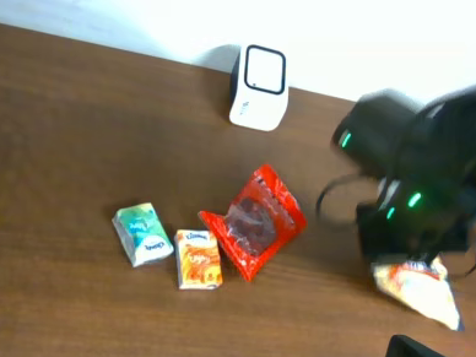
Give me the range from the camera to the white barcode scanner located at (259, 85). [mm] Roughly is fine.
653
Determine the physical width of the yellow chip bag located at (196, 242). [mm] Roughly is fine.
54
